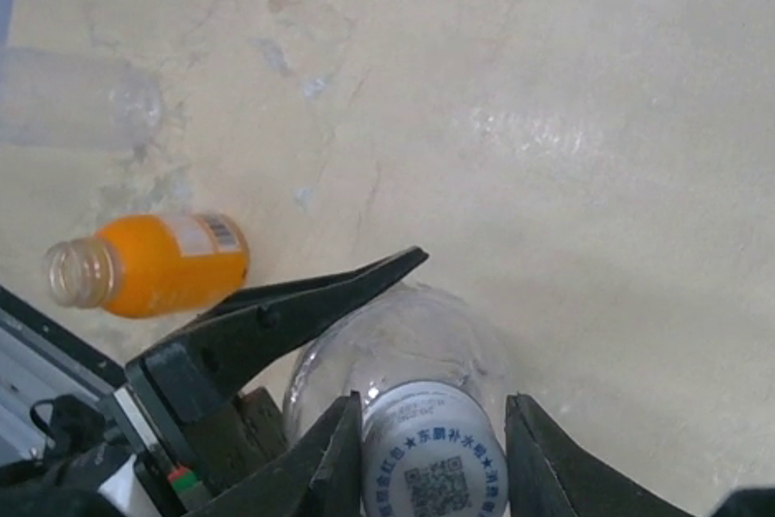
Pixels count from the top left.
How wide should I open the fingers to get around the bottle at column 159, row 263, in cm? 6.0 centimeters
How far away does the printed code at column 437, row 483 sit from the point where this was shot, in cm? 12.9 centimeters
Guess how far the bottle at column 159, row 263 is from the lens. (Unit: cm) 41.8 centimeters
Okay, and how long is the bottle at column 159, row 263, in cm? 11.8 centimeters
